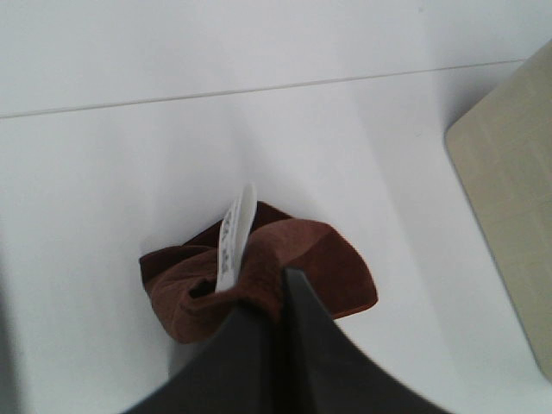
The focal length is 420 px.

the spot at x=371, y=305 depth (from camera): 435 mm
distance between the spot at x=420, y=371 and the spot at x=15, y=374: 364 mm
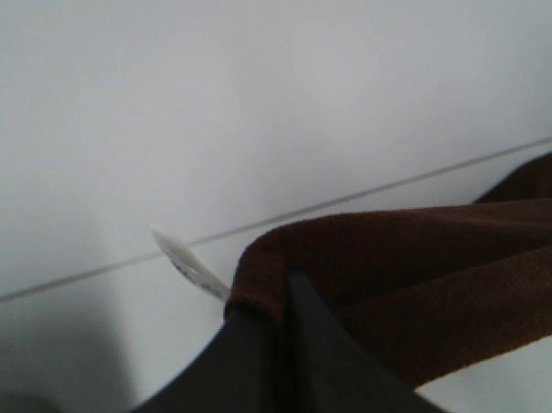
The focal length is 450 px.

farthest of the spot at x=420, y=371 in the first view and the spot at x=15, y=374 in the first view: The spot at x=420, y=371 in the first view
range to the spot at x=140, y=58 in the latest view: 504 mm
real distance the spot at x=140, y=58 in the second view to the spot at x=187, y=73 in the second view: 61 mm
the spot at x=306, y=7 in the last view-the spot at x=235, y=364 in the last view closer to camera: The spot at x=235, y=364 in the last view
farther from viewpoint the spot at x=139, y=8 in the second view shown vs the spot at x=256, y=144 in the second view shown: The spot at x=139, y=8 in the second view shown
